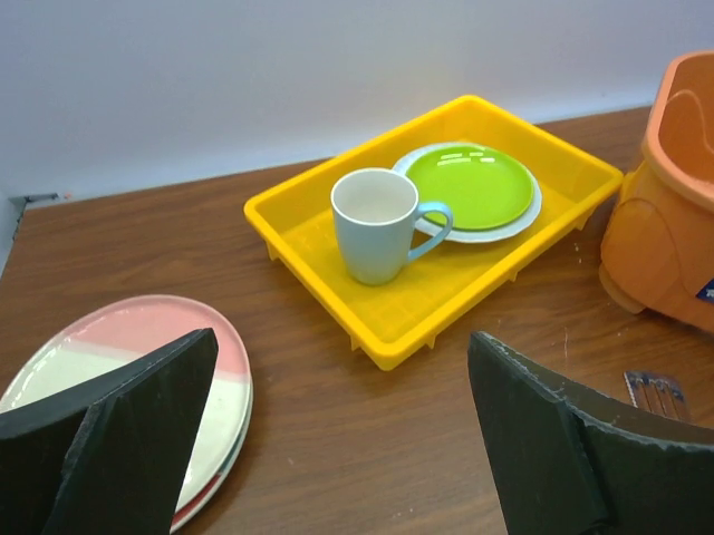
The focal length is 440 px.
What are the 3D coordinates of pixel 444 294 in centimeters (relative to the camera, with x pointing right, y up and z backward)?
(8.5, -2.5, -46.3)

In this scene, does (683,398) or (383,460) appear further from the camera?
(683,398)

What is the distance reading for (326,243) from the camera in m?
0.508

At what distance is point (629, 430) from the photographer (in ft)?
0.225

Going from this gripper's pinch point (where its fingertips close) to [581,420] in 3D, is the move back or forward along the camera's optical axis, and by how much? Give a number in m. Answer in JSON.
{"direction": "back", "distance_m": 0.072}

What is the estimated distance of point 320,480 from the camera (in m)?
0.350

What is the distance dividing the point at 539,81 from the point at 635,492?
720 mm

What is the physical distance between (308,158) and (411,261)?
0.902 ft

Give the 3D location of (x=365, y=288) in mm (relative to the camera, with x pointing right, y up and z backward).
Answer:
(1, -18, -470)

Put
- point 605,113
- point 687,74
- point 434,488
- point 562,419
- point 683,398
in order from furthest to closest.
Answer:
1. point 605,113
2. point 687,74
3. point 683,398
4. point 434,488
5. point 562,419

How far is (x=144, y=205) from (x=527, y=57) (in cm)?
57.4

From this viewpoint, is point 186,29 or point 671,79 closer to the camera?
point 671,79

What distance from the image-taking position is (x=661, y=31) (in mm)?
648

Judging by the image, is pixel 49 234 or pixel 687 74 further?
pixel 49 234

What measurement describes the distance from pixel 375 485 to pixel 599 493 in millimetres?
312

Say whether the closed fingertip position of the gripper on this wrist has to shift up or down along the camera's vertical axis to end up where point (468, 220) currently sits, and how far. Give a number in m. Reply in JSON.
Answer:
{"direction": "up", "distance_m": 0.081}

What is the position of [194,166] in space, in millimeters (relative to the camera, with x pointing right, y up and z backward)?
(-244, 150, -622)

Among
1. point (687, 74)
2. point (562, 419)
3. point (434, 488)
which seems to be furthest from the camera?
point (687, 74)

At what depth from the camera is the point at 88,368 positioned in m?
0.383

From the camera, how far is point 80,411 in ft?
0.264

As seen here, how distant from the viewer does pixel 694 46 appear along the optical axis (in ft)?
2.241

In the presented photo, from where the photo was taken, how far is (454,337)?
43.3 centimetres

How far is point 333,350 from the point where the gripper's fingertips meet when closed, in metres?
0.283

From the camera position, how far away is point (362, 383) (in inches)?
15.88

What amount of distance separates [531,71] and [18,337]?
2.414 ft

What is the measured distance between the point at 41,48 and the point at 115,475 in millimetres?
569

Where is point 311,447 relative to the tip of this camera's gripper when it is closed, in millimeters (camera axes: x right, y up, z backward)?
(-36, -125, -219)
